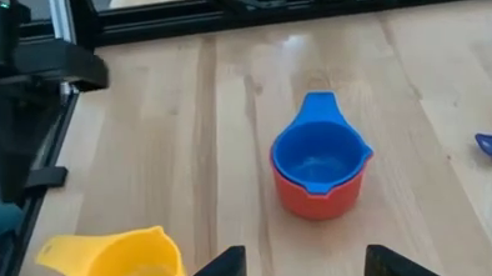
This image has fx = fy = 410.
**Question:** To push the blue cup at pixel (320,152) away from the gripper, which side of it should your hand go on, left or right, as seen from the camera?
**Answer:** Left.

**Question:** In a y-up frame laid over the photo, is the y component of the offset vector from the blue cup at pixel (320,152) toward the red cup at pixel (316,202) positive or negative?
**Answer:** Negative.

**Question:** Hooking the blue cup at pixel (320,152) and towing it rightward across the picture would take it which way, toward the centre or away from the centre?
**Answer:** Away from the centre.

